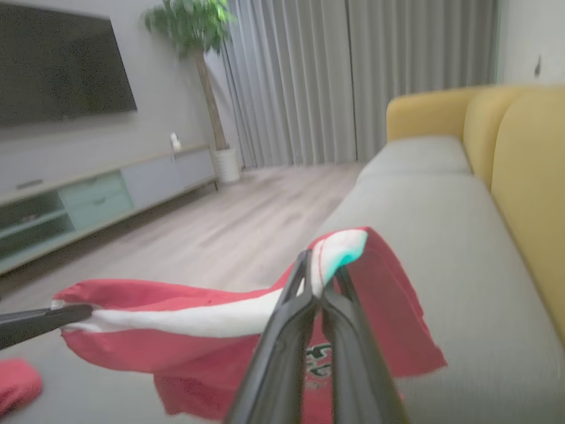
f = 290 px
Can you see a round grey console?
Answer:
no
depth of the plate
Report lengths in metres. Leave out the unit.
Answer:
not in this picture
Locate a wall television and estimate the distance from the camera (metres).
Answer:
x=33, y=59, 2.10 metres
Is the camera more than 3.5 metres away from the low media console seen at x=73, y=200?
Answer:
no
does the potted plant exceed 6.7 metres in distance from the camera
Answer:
no
